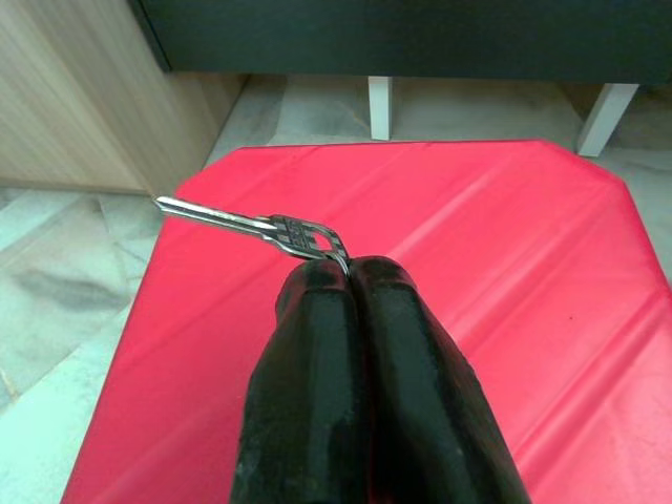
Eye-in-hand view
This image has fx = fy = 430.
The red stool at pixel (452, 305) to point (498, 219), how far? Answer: Around 58 mm
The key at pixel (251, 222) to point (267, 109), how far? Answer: Around 953 mm
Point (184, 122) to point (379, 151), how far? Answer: Around 669 mm
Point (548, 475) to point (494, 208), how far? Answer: Around 127 mm
